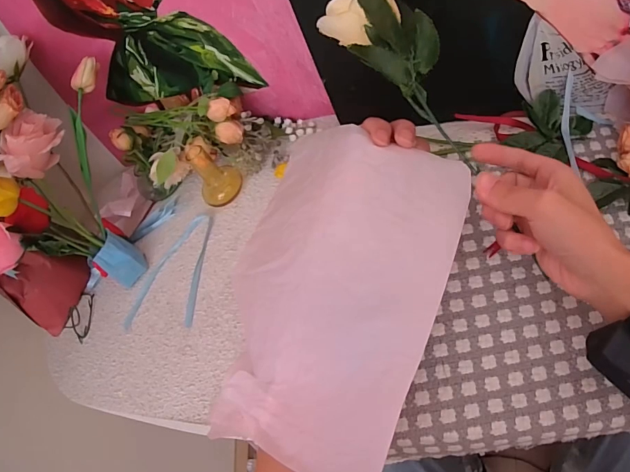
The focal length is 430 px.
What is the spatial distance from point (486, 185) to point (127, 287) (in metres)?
0.48

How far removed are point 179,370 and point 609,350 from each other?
16.68 inches

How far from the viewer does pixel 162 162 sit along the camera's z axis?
1.665 feet

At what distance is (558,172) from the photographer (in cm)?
28.1

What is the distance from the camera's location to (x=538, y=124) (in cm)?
39.4

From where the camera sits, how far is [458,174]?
0.33m

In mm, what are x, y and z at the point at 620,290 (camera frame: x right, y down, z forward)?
(208, 35, 237)

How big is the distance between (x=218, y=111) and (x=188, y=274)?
0.20m

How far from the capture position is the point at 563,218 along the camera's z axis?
0.811 ft

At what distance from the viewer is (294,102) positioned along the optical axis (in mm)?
555

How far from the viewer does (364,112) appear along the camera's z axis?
1.614 feet

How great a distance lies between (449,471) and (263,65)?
0.63 m

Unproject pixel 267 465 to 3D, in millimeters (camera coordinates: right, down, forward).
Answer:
(-48, 180, 307)

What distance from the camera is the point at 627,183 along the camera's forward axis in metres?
0.34

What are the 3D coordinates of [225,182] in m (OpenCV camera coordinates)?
(-0.118, -0.069, 0.542)

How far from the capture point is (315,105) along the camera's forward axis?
0.55 meters
